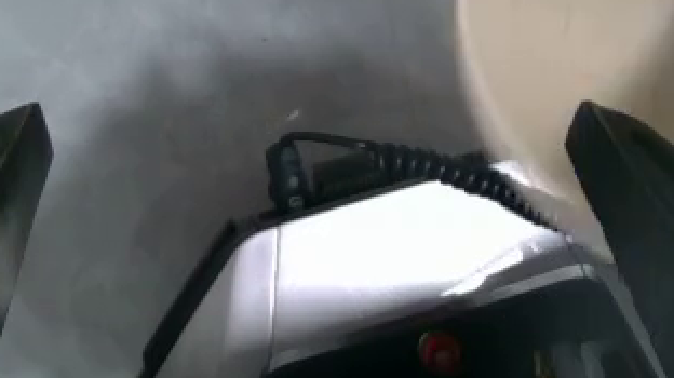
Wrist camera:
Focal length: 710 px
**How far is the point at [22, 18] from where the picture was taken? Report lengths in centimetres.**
approximately 64.3 cm

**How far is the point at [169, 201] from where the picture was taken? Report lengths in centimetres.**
approximately 69.8 cm

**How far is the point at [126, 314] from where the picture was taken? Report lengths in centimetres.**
approximately 70.6 cm

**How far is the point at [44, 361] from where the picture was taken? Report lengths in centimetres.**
approximately 69.7 cm

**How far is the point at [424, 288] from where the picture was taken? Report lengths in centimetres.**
approximately 50.3 cm

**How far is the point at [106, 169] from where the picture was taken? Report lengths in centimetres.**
approximately 68.1 cm

